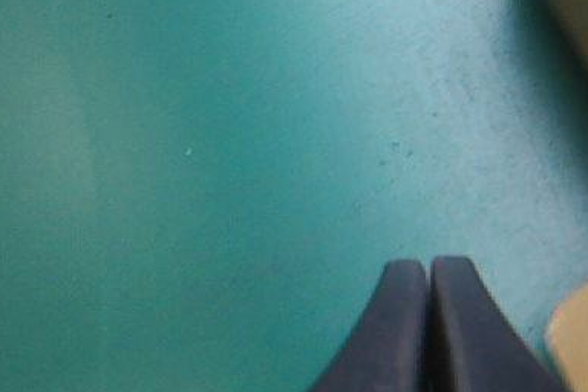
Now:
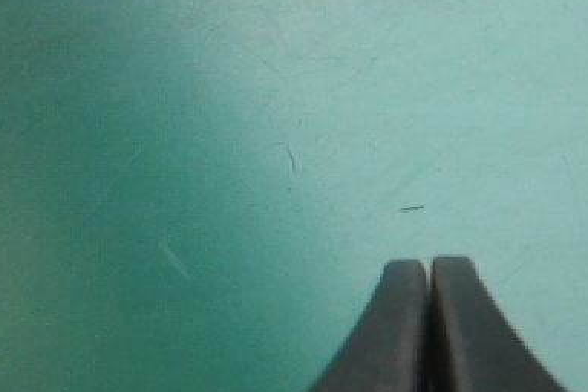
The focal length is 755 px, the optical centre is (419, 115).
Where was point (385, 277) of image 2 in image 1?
on the gripper
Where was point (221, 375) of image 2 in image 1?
out of view
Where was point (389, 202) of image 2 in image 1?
out of view
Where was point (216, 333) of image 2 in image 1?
out of view
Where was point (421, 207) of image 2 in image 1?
out of view
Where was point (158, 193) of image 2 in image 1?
out of view
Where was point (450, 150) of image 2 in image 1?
out of view
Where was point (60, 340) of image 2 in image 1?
out of view
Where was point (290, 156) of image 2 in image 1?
out of view
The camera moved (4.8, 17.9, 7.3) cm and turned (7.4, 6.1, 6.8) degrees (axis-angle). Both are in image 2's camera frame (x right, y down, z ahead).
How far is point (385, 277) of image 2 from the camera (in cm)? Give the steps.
Match in image 1: it moves with the camera, so can't triangulate
Estimated depth: about 10.6 cm
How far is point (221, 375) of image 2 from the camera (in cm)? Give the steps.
Match in image 1: out of view, so can't triangulate
Estimated depth: about 25.1 cm
